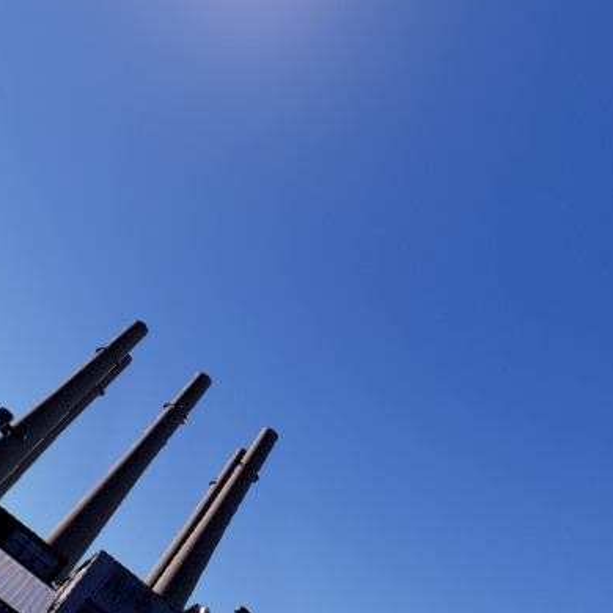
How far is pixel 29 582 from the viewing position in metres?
31.2

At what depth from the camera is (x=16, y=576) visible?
30.7 m

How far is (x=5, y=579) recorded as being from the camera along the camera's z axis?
29.0 m

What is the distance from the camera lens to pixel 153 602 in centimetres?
2904

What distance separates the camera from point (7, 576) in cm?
2961

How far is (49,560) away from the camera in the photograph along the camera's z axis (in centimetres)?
3599

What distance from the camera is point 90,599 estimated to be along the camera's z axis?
27508 mm
